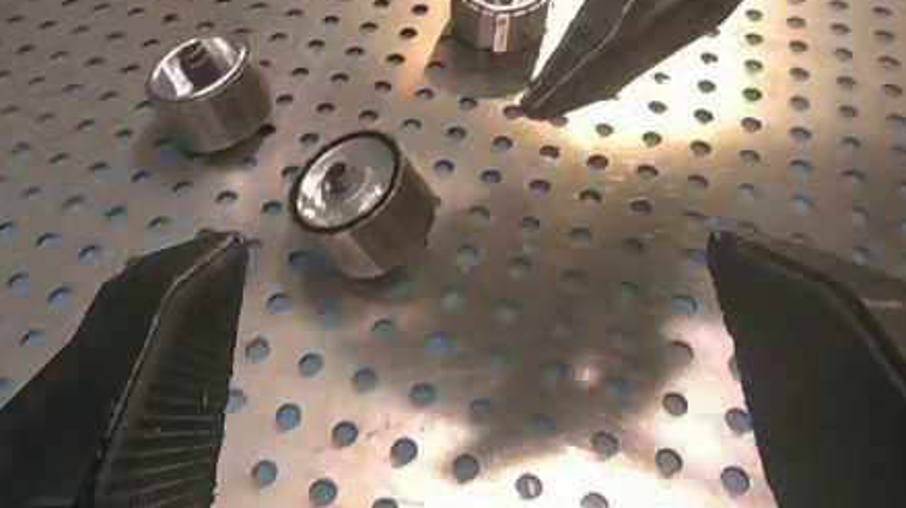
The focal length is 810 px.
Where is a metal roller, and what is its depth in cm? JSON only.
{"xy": [361, 202], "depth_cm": 20.8}
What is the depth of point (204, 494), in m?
0.09
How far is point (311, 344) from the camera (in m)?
0.21
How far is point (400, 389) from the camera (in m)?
0.20
